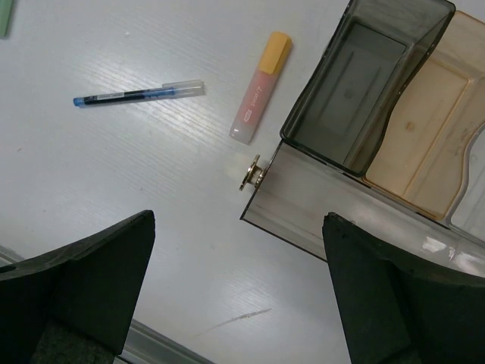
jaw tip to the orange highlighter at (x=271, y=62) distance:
205 millimetres
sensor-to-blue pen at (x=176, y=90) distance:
319 millimetres
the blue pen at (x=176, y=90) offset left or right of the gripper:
74 millimetres to the left
